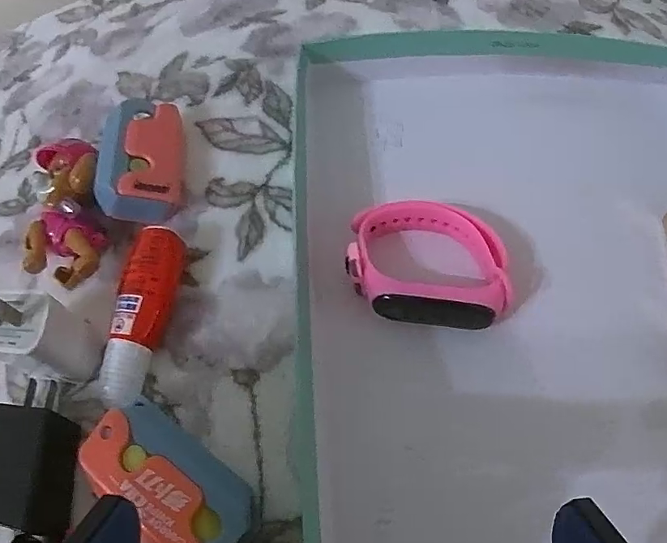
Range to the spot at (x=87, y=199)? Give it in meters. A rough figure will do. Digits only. 0.23
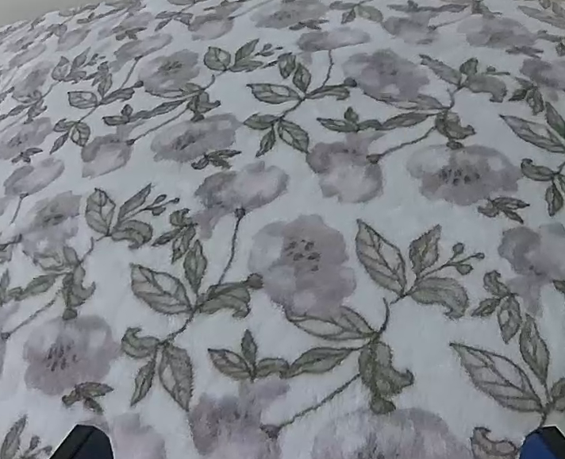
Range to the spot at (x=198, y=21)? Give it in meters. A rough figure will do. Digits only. 0.51
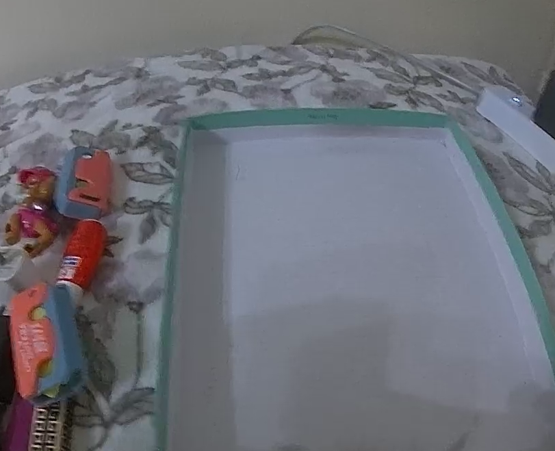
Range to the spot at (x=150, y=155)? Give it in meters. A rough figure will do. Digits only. 0.36
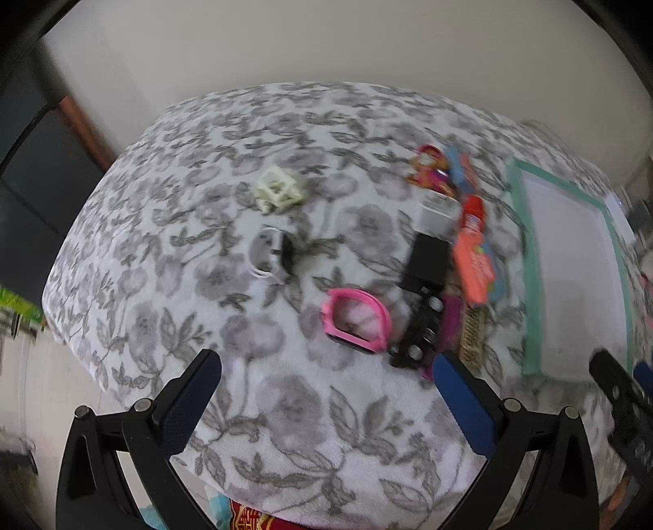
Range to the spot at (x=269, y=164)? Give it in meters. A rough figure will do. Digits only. 0.32
